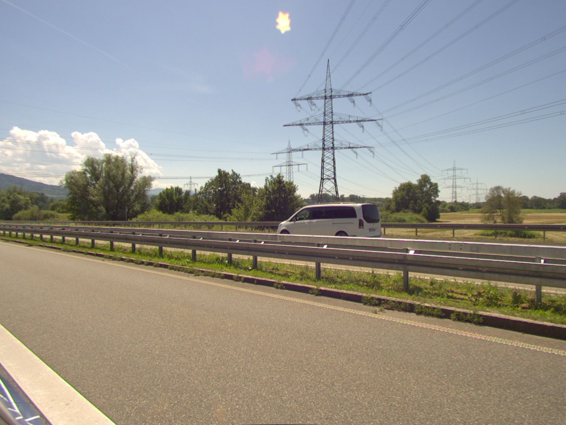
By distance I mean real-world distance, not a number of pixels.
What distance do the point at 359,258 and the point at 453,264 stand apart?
1.68 metres

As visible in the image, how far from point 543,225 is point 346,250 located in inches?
558

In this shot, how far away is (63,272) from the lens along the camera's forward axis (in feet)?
32.2

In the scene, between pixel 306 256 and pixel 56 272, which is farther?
pixel 56 272

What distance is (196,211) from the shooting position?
72.3 m

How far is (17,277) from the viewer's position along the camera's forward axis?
900cm

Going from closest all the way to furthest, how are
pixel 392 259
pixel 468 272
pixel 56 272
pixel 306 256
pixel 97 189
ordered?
pixel 468 272 < pixel 392 259 < pixel 306 256 < pixel 56 272 < pixel 97 189

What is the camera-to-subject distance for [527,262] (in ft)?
17.7

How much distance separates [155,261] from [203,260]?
1.60 meters

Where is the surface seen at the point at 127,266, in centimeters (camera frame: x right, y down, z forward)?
(-480, 161, 1091)

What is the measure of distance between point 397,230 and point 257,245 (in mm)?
6818

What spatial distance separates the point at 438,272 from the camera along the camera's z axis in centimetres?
576

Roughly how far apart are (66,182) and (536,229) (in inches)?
2999

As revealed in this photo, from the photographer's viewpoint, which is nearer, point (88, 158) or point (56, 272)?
point (56, 272)

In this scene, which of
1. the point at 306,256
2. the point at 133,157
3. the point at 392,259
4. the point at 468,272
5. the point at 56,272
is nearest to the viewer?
the point at 468,272

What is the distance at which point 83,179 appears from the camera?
72197mm

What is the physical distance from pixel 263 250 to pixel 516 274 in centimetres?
514

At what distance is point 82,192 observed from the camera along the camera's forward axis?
7420cm

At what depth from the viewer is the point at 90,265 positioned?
11.0m

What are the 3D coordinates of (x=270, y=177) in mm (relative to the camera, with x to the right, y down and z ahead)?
(-1474, -3964, 41660)

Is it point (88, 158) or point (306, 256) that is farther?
point (88, 158)

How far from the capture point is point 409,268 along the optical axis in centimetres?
607

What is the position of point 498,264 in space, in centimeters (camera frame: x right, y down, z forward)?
(317, 74, 518)
